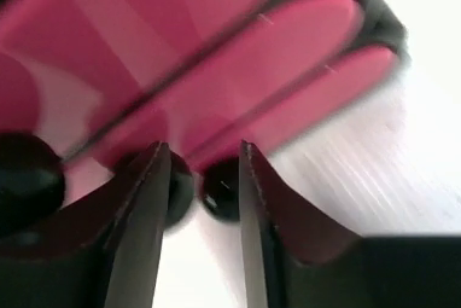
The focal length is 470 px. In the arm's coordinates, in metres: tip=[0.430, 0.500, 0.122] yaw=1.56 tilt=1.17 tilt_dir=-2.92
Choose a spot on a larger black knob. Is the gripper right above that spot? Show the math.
Larger black knob: pixel (1, 184)
Going straight down, the gripper lands at: (304, 174)
Gap right in the picture ≈ -0.018 m
Gap up in the picture ≈ -0.012 m
Picture right, in the arm's axes = (cos(yaw), sin(yaw)) = (cos(1.56), sin(1.56)) = (0.011, 1.000)
Picture up, in the arm's axes = (-sin(yaw), cos(yaw)) = (-1.000, 0.011)
Move = gap right · picture right + gap up · picture up = -0.018 · (0.011, 1.000) + (-0.012) · (-1.000, 0.011) = (0.012, -0.018) m
Target = tip + move = (0.430, 0.500) + (0.012, -0.018) = (0.442, 0.482) m
Length of the move = √(0.012² + (-0.018)²) = 0.022 m
Lined up (within 0.02 m)? 0.022 ≥ 0.02, so no
